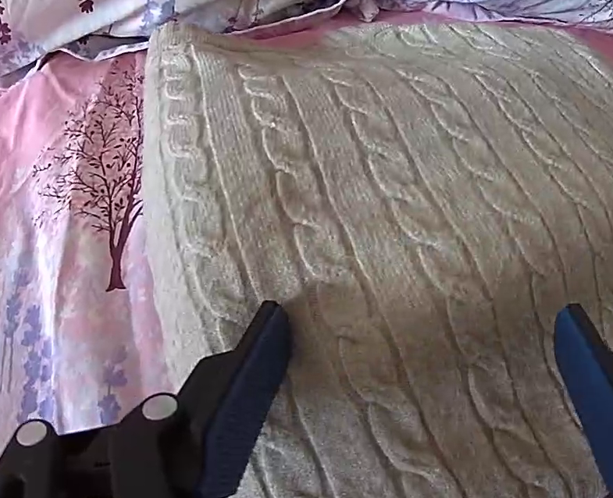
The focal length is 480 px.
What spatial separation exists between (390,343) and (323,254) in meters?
0.029

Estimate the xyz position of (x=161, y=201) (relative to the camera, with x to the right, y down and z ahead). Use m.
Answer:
(-0.045, -0.013, 0.142)

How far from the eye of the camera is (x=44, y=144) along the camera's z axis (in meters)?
0.215

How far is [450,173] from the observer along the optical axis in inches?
5.66

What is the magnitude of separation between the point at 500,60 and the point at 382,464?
175 mm

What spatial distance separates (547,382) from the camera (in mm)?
117

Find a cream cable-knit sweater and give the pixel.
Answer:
(413, 233)

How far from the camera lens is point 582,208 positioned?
0.452ft

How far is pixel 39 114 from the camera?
8.79 inches

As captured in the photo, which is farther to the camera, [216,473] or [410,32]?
[410,32]

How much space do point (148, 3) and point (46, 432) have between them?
214mm

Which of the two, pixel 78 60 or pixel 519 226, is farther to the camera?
pixel 78 60

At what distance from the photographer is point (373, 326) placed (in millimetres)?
115

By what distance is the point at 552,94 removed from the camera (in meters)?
0.176

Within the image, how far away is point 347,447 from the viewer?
0.341ft

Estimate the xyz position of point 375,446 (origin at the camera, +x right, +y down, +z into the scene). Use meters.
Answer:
(0.014, 0.046, 0.104)

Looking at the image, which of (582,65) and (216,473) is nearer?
(216,473)

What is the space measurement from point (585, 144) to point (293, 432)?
0.480 feet
